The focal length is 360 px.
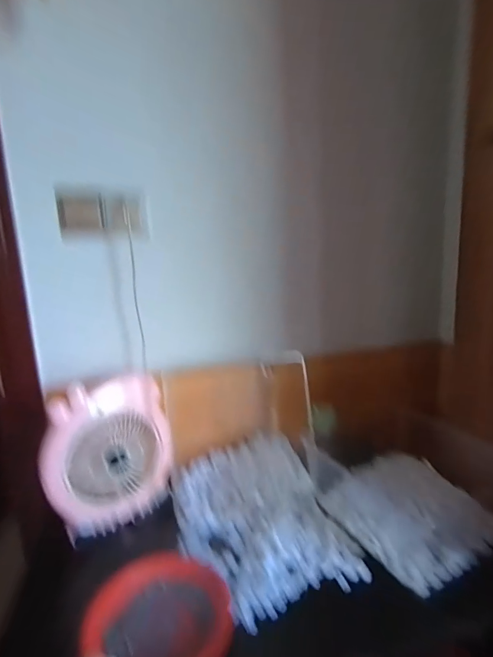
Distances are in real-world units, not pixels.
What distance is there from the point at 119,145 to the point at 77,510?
73.4cm

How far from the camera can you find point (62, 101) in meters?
0.676

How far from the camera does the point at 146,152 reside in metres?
0.756

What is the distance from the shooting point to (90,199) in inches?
29.59

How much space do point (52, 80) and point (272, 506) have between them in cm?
93.5

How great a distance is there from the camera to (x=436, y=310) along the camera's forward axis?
1095mm

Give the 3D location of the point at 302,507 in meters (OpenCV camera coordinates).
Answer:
(0.117, 0.370, 0.741)

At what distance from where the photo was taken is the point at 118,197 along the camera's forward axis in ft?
2.506

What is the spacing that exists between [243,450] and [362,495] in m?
0.296

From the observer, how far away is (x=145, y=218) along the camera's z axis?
78.9cm

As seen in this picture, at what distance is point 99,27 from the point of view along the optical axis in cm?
64.0

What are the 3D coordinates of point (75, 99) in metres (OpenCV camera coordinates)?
(-0.324, -0.435, 0.680)

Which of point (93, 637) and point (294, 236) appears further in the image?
point (294, 236)

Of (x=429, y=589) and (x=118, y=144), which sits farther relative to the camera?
(x=118, y=144)

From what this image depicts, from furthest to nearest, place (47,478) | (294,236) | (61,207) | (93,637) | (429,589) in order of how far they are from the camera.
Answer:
(294,236), (61,207), (47,478), (429,589), (93,637)

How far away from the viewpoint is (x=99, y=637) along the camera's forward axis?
49.7cm

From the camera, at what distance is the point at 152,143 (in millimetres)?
758

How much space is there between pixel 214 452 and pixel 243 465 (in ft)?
0.286

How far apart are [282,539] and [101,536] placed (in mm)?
359

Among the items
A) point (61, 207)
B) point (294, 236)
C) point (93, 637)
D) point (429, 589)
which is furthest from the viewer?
point (294, 236)

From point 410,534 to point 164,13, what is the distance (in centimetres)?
107.9

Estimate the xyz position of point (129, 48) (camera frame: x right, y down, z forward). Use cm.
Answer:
(-22.2, -53.2, 68.0)
